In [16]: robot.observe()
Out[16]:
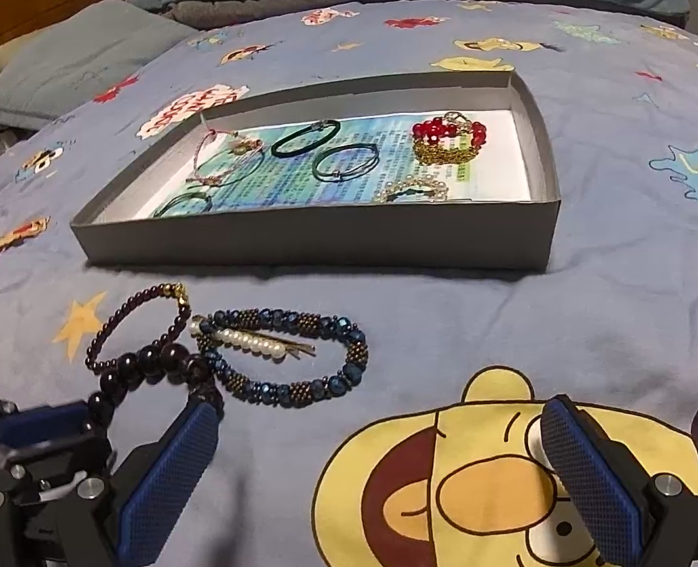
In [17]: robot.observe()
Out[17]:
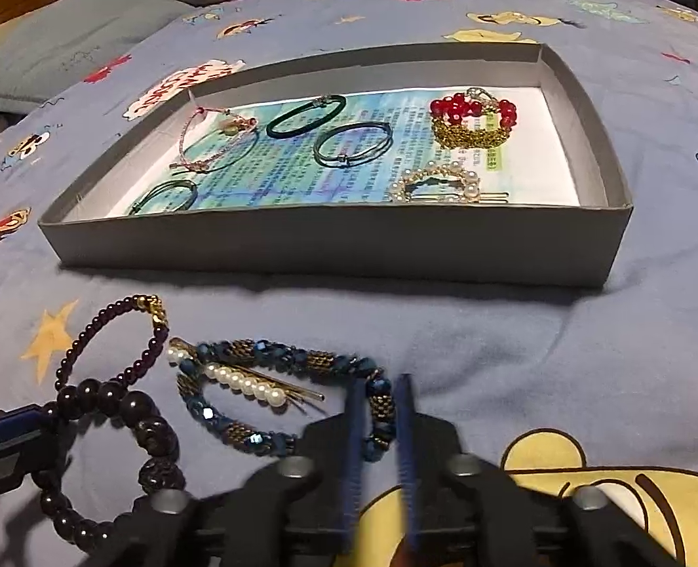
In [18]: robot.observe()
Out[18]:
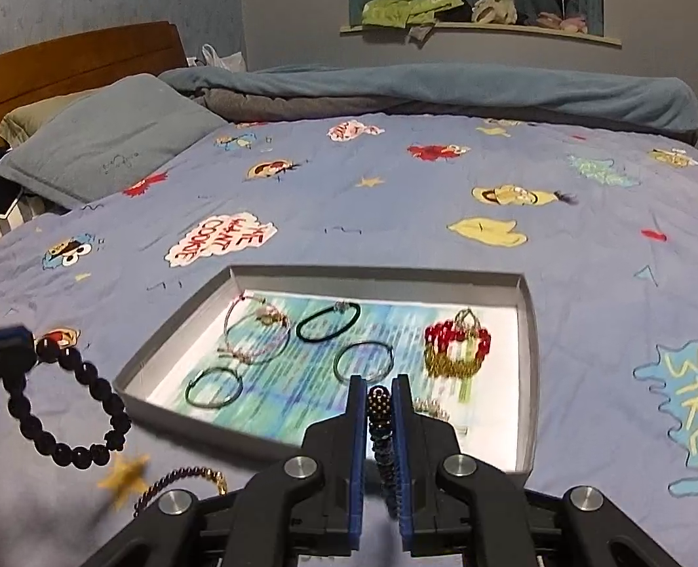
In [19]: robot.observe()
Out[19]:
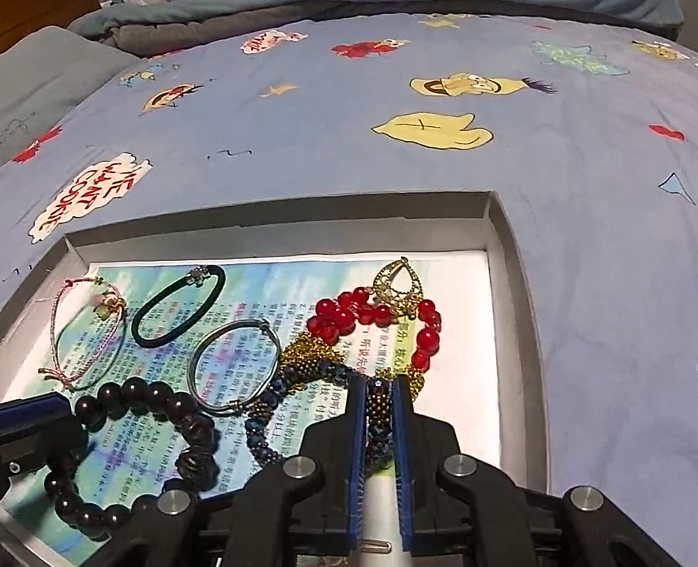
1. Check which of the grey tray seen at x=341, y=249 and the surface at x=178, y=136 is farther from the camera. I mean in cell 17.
The surface at x=178, y=136 lies farther out.
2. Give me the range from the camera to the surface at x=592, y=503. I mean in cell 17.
Depth: 59 mm.
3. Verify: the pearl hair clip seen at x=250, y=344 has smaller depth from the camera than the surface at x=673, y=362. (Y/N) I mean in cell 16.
N
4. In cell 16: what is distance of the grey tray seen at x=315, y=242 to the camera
It's 181 mm away.
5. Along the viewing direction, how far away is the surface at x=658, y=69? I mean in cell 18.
Roughly 1546 mm.
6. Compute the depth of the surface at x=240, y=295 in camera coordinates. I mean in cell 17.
That's 157 mm.
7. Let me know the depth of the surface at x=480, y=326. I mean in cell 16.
145 mm.
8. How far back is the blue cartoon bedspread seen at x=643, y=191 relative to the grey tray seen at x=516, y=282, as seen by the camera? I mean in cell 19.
The blue cartoon bedspread seen at x=643, y=191 is 77 mm farther back.
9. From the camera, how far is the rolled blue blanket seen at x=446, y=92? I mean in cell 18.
1087 mm or so.
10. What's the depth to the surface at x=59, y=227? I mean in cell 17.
Looks like 181 mm.
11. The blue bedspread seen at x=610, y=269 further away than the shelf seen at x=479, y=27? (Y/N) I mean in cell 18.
N
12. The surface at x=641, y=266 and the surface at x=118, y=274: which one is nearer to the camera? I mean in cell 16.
The surface at x=641, y=266 is closest.
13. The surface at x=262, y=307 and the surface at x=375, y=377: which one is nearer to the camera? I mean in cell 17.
It's the surface at x=375, y=377.
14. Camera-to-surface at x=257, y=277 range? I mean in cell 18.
The surface at x=257, y=277 sits about 408 mm away.
